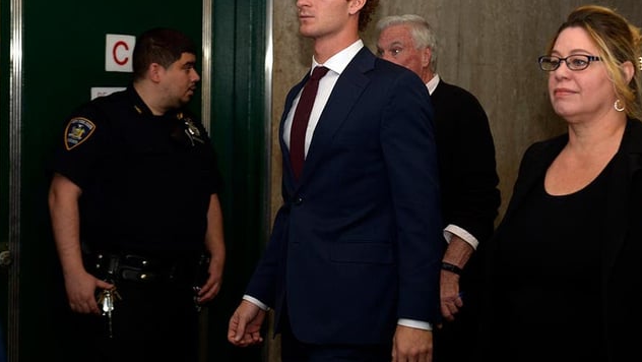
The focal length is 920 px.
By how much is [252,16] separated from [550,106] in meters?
1.87

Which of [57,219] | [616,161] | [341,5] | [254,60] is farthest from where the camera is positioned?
[254,60]

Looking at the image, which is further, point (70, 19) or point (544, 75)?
point (544, 75)

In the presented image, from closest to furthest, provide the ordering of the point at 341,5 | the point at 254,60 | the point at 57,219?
1. the point at 341,5
2. the point at 57,219
3. the point at 254,60

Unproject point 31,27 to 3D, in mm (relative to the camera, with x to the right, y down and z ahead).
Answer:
(-1186, -628, 3794)

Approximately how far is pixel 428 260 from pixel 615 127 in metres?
0.62

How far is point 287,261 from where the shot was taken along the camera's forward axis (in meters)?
2.73

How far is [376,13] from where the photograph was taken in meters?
4.48

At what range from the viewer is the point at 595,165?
7.71 feet

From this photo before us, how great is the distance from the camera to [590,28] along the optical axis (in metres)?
2.46

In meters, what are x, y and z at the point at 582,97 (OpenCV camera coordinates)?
(0.69, -0.22, 2.41)

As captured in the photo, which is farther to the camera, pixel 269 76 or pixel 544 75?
pixel 544 75

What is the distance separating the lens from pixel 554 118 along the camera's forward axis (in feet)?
17.0

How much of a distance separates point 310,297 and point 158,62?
152 centimetres

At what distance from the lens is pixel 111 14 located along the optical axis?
3.98 metres

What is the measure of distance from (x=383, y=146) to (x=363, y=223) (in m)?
0.23

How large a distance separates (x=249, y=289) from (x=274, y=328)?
0.20m

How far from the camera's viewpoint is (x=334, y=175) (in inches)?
103

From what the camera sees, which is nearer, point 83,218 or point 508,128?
point 83,218

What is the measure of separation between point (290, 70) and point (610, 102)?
208 cm

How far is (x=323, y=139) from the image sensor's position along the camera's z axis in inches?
104

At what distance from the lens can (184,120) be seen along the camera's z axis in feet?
12.8

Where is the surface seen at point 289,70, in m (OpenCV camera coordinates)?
(-0.15, -0.51, 4.25)
